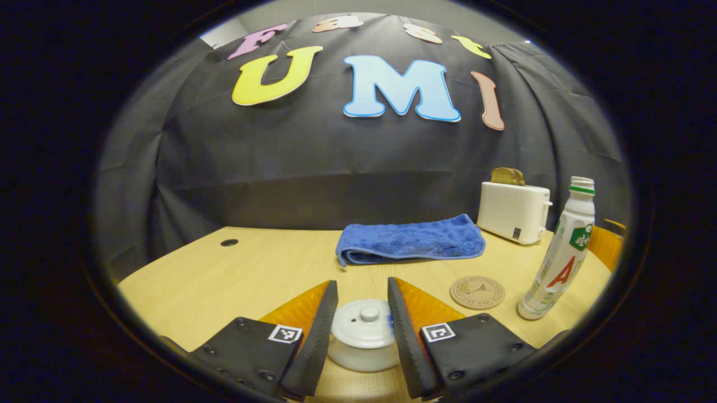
So how far away from us is the point at <400, 329> in this picture?
A: 7.4 cm
B: 3.4 cm
C: 15.9 cm
Answer: A
Which is nearer in depth, the point at <247, 299> or the point at <250, 242>?
A: the point at <250, 242>
B: the point at <247, 299>
Answer: B
Could you check which is nearer to the camera, the point at <357, 250> or the point at <235, 113>?
A: the point at <235, 113>
B: the point at <357, 250>
Answer: B
Can you tell how far the point at <279, 258> is from the camera?
A: 22.7 cm
B: 37.6 cm
C: 8.3 cm
D: 13.8 cm
Answer: B
Is the point at <396, 228> in excess of 120 cm from the lens?
A: Yes
B: No
Answer: B
